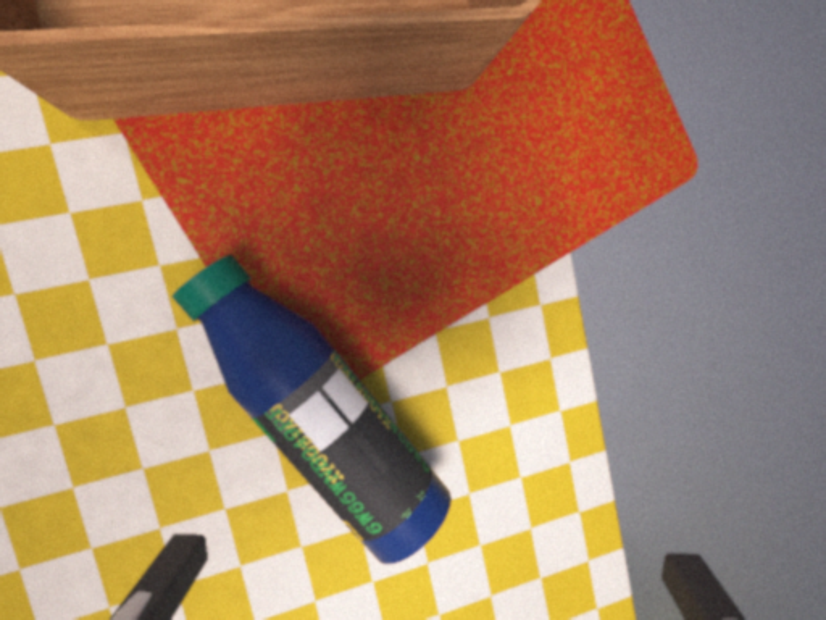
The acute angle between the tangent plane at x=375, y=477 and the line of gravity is 80°.
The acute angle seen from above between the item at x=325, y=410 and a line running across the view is 52°.
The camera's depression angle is 78°.
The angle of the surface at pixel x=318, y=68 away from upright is 0°.
